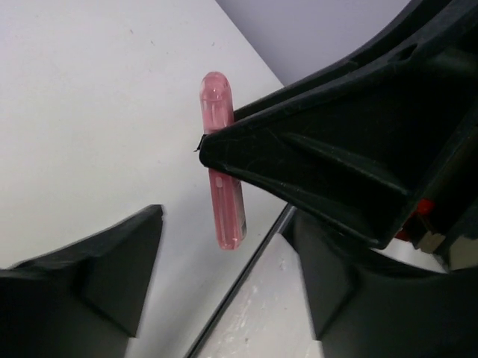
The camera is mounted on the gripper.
Prompt: After a 5cm push forward along its pointing axis, is the end effector still shy of the red pen at (214, 95)? Return a boolean.
Response: False

